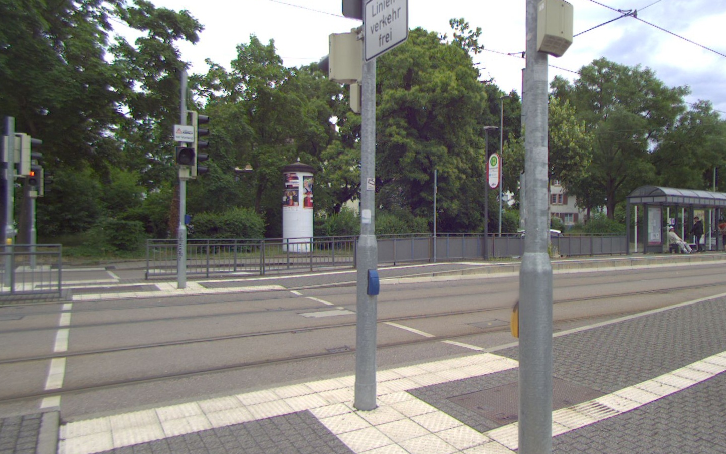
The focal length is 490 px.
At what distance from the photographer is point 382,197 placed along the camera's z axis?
3360cm

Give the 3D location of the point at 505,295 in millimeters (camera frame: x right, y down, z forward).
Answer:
(2870, 1320, 9804)

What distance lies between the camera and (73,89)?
15856 millimetres

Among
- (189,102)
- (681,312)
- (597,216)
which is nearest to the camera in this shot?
(681,312)

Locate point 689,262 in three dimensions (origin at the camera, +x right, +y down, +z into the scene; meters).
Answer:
(12.28, 1.27, 17.84)

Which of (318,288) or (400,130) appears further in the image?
(400,130)

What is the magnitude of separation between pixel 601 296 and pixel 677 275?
535 centimetres

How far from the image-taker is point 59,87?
15.5 m

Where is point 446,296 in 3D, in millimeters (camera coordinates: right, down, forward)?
(1654, 1302, 9614)

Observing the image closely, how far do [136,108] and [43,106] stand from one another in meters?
2.92

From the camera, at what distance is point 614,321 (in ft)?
20.7

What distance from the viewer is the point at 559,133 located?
17.0 m

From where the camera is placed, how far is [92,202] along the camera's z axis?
30.6 meters

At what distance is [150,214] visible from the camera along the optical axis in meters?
31.4

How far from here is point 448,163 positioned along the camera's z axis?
25739 millimetres

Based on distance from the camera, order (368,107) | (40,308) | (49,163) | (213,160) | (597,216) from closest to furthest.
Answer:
(368,107), (40,308), (213,160), (49,163), (597,216)

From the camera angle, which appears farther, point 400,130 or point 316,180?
point 316,180

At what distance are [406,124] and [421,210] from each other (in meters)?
4.53

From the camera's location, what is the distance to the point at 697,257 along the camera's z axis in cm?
1962

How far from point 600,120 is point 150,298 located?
3179 centimetres

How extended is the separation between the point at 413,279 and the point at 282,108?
61.9 ft

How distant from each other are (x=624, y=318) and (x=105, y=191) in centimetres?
3456

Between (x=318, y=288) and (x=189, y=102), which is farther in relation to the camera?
(x=189, y=102)
